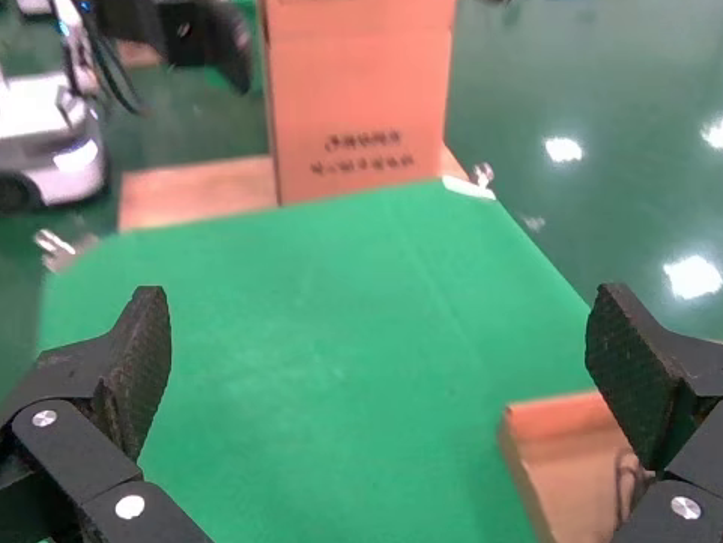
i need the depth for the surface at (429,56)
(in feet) ~4.6 ft
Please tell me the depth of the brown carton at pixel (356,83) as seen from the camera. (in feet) ~4.7 ft
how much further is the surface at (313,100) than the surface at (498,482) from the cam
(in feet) ~2.9 ft
